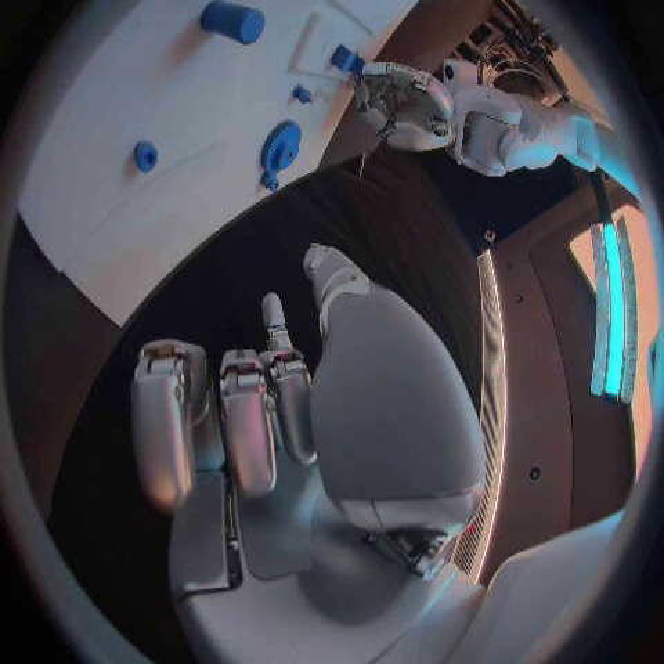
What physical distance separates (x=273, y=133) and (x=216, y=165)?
75 mm

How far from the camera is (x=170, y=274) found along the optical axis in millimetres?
172

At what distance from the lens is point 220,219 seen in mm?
200

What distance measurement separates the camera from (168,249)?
5.70 inches

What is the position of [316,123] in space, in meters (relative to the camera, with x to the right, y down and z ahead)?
(-0.017, -0.242, 0.209)

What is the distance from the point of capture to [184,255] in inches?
7.01

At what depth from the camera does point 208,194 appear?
15.1 cm

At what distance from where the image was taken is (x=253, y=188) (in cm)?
21.6

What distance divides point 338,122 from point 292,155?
13.7cm

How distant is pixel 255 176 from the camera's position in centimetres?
19.9

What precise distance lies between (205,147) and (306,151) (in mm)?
201

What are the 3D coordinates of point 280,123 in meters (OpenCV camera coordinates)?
(-0.054, -0.190, 0.160)

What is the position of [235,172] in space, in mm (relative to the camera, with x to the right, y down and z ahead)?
(-102, -141, 164)

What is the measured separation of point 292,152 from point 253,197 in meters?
0.08

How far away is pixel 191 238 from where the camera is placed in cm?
17.2

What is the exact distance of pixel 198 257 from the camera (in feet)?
0.65

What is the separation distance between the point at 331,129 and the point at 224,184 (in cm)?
21.4
